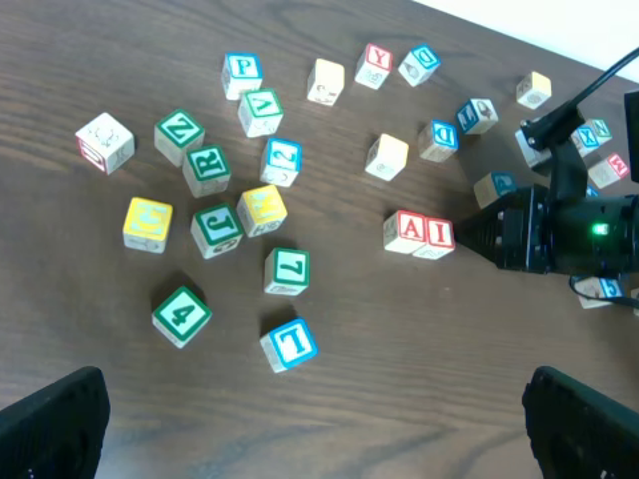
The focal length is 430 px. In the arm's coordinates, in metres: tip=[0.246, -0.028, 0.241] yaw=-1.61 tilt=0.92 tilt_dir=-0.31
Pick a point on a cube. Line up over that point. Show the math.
Cube: at (288, 343)
Spot straight below the gripper: (192, 418)
Error right in the picture ≈ 0.061 m
Error up in the picture ≈ 0.052 m
Picture right, in the arm's axes = (cos(yaw), sin(yaw)) = (cos(-1.61), sin(-1.61)) = (-0.039, -0.999)
Picture up, in the arm's axes = (-sin(yaw), cos(yaw)) = (0.999, -0.039)
Move = error right · picture right + error up · picture up = 0.061 · (-0.039, -0.999) + 0.052 · (0.999, -0.039) = (0.050, -0.063) m
New position = tip + move = (0.246, -0.028) + (0.050, -0.063) = (0.296, -0.091) m
Distance to move = √(0.050² + (-0.063)²) = 0.080 m
Lined up to begin with (within 0.02 m)? 0.080 ≥ 0.02, so no
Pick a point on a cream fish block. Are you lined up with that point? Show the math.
Cream fish block: at (326, 80)
Spot straight below the gripper: (192, 418)
Error right in the picture ≈ 0.089 m
Error up in the picture ≈ 0.313 m
Picture right, in the arm's axes = (cos(yaw), sin(yaw)) = (cos(-1.61), sin(-1.61)) = (-0.039, -0.999)
Picture up, in the arm's axes = (-sin(yaw), cos(yaw)) = (0.999, -0.039)
Move = error right · picture right + error up · picture up = 0.089 · (-0.039, -0.999) + 0.313 · (0.999, -0.039) = (0.309, -0.101) m
New position = tip + move = (0.246, -0.028) + (0.309, -0.101) = (0.555, -0.129) m
Distance to move = √(0.309² + (-0.101)²) = 0.325 m
Lined up (within 0.02 m)? 0.325 ≥ 0.02, so no
